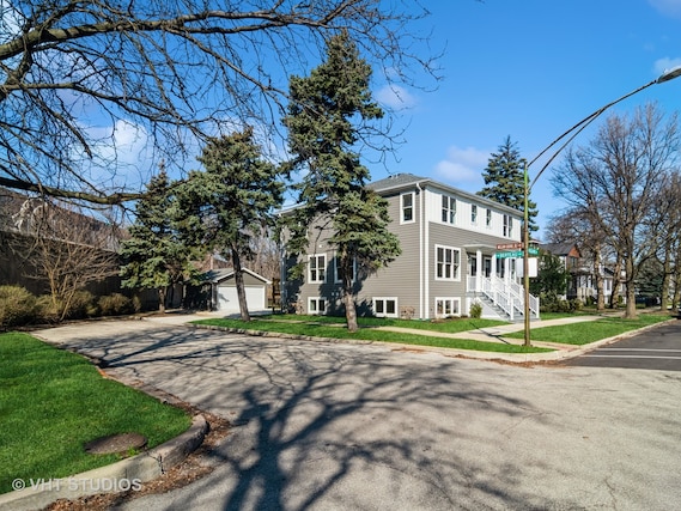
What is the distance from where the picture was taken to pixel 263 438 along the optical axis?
5.38 metres

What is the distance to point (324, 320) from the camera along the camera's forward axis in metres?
23.6

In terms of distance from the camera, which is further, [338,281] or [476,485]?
[338,281]

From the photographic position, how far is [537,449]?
4.86 metres

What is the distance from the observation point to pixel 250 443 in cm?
524

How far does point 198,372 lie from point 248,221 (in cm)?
1489

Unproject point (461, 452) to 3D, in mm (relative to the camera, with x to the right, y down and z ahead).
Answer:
(1307, 2131, 4755)

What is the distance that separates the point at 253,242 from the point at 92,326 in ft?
30.9

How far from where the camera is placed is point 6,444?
4.66 m

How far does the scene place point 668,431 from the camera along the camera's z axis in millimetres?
5493

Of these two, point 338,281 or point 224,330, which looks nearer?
point 224,330

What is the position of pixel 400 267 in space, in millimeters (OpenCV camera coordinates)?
(3171, 629, 23365)

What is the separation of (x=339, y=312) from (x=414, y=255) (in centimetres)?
617

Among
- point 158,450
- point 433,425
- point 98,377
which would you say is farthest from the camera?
point 98,377

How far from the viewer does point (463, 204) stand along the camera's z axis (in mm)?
25723

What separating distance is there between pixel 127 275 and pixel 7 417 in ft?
97.0

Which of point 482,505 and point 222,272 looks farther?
point 222,272

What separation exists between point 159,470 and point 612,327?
23469 mm

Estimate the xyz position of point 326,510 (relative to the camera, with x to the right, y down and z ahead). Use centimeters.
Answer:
(-11, 203, 355)

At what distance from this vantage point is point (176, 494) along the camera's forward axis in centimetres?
394

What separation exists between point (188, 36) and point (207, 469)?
4329mm

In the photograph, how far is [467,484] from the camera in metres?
4.00

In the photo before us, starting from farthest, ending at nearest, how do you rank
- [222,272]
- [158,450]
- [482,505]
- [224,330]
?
[222,272] > [224,330] > [158,450] > [482,505]
